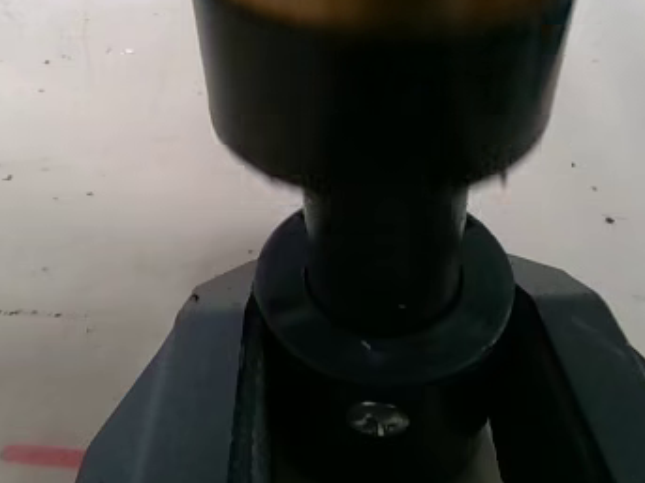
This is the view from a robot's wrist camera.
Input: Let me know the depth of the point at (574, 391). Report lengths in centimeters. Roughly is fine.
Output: 7 centimeters
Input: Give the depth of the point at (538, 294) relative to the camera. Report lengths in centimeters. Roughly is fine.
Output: 8 centimeters
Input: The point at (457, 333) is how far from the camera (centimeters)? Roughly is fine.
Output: 8 centimeters
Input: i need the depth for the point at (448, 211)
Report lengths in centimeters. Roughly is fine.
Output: 7 centimeters
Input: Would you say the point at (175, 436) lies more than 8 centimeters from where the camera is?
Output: nope
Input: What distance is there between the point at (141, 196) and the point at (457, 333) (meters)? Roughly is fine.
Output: 0.06 meters
